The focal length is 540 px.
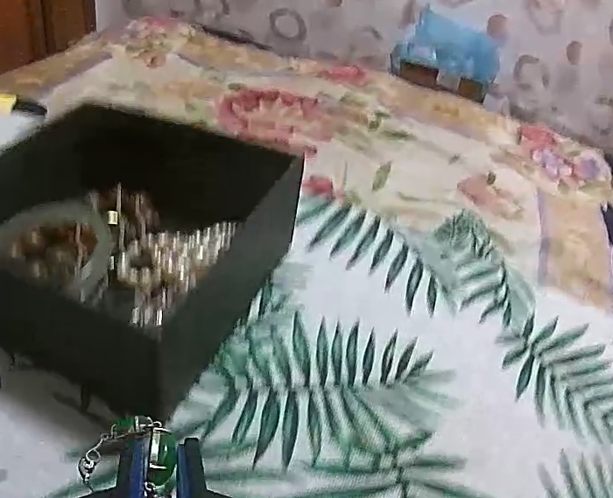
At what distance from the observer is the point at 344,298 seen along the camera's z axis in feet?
0.858

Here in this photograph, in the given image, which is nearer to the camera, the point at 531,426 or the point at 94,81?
the point at 531,426

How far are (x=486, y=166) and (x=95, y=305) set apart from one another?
41.74 inches

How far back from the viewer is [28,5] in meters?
1.169

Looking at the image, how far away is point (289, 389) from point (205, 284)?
64mm

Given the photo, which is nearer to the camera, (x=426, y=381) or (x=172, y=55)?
(x=426, y=381)

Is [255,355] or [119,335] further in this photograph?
[255,355]

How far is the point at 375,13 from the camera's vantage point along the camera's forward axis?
1910 mm

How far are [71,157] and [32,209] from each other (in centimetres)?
3.7

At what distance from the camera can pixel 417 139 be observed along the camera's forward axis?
44.35 inches

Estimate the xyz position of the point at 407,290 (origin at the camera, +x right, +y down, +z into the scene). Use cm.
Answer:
(5.2, 2.0, 27.4)

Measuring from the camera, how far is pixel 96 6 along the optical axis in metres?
2.199

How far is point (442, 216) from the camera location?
89.8cm

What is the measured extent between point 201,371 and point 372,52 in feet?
6.522

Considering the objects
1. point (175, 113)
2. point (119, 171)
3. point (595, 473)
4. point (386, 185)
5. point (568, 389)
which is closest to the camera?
point (595, 473)

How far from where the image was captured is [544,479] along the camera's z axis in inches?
7.81

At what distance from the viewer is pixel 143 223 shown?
0.847 feet

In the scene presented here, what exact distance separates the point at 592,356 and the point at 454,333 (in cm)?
8.6

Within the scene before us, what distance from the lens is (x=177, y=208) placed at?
280 mm

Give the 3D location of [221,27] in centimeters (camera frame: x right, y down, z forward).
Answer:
(-30.3, -93.1, 211.4)

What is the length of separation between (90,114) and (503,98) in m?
1.919

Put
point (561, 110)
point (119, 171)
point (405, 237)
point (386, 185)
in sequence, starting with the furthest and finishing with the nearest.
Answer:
1. point (561, 110)
2. point (386, 185)
3. point (405, 237)
4. point (119, 171)

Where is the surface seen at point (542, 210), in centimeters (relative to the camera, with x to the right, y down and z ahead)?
(47.6, -8.8, 100.6)
